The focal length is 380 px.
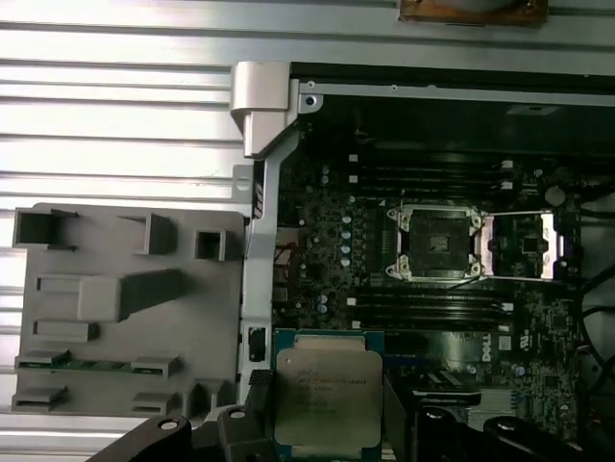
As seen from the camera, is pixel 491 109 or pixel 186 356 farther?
pixel 186 356

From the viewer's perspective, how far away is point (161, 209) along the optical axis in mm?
388

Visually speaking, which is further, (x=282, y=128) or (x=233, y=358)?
(x=233, y=358)

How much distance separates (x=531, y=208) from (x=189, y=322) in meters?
0.36

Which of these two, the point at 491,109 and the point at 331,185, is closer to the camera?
the point at 491,109

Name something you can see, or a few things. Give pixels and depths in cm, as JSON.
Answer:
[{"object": "cpu", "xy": [328, 393], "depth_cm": 15.1}]

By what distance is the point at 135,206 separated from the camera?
0.39 metres

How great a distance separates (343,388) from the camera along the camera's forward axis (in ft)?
0.49

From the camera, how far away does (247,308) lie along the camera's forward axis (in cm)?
22.0

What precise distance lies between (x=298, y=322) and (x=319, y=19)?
318 mm

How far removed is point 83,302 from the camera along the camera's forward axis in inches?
9.62

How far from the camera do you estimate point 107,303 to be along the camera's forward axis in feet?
0.80

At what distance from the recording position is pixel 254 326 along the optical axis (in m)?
0.22

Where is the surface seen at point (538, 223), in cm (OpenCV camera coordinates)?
(21.0, -1.0, 34.1)

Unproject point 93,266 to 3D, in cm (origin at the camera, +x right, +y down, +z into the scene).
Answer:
(-21.5, 3.1, 38.4)

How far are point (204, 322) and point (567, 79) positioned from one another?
1.160ft

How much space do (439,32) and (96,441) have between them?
557 mm

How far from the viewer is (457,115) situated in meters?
0.26
